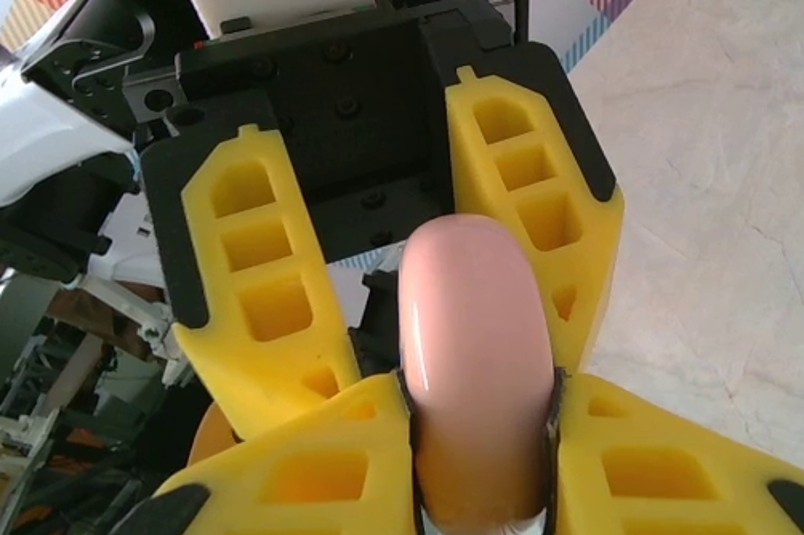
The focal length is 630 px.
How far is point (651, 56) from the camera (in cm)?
61.6
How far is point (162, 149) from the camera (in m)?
0.116
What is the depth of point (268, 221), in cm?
10.9
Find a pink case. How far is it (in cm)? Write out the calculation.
Location: (471, 367)
Opposite edges: (407, 388), (554, 365)
Span in the image = sqrt((554 - 407)^2 + (388 - 365)^2) = 149 px
True span: about 1.9 cm
Distance = focal length * true span / span in the image = 630 * 1.9 / 149 = 8.0 cm
